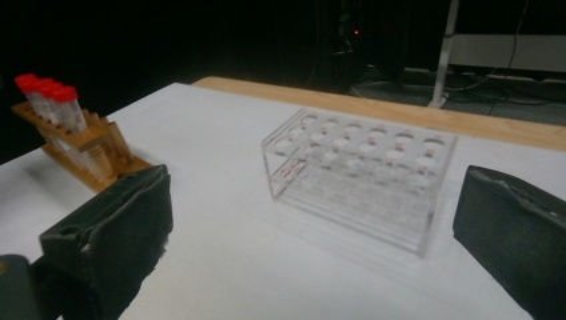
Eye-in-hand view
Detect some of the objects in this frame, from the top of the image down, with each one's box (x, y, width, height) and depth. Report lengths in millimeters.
1. test tube with red cap: [15, 73, 26, 42]; 340 mm
2. test tube with red cap: [33, 77, 22, 43]; 349 mm
3. test tube with red cap: [36, 81, 28, 44]; 341 mm
4. test tube with red cap: [52, 85, 35, 48]; 296 mm
5. wooden test tube rack: [12, 101, 140, 91]; 304 mm
6. clear acrylic tube rack: [262, 108, 195, 148]; 218 mm

